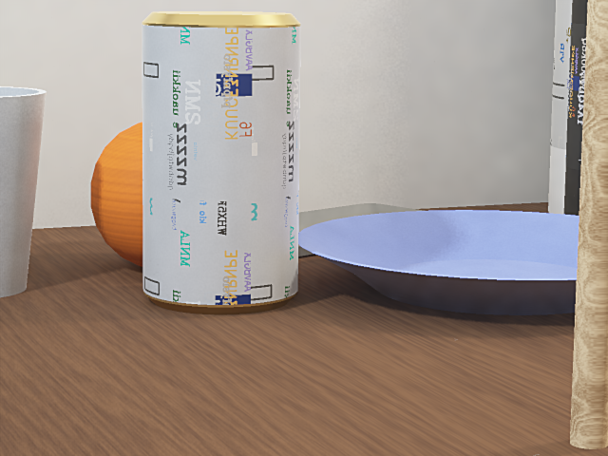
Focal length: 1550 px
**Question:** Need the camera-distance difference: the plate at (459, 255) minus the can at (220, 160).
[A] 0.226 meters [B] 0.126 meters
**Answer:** B

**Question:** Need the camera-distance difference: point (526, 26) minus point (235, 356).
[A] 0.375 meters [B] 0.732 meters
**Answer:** A

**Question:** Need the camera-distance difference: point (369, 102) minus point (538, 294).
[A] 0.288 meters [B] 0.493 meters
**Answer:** A

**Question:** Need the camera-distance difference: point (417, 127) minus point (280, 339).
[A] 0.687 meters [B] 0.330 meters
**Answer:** B

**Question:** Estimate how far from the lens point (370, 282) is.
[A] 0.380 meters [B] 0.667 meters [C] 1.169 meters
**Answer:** B

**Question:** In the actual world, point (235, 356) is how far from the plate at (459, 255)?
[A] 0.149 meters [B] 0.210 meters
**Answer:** B

